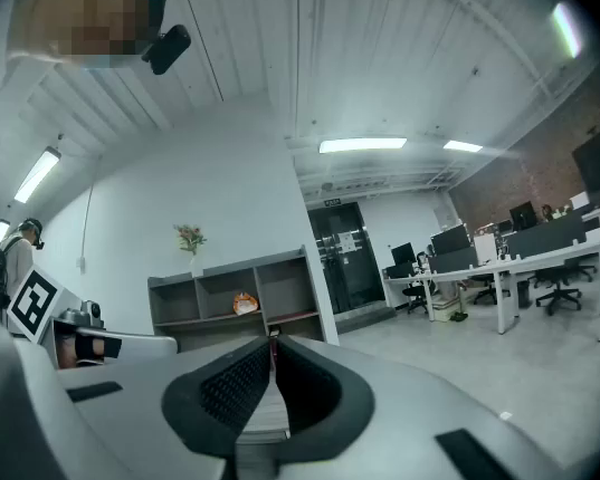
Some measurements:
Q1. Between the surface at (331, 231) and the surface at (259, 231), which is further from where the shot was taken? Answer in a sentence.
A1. Comparing the surface at (259, 231) with the surface at (331, 231), the object at greater depth is the surface at (331, 231).

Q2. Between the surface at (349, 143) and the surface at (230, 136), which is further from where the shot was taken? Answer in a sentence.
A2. Comparing the surface at (230, 136) with the surface at (349, 143), the object at greater depth is the surface at (349, 143).

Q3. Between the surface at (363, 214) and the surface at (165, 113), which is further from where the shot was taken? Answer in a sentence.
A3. Comparing the surface at (165, 113) with the surface at (363, 214), the object at greater depth is the surface at (363, 214).

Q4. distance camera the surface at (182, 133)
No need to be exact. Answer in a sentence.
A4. The distance from the camera to the surface at (182, 133) is 128 cm.

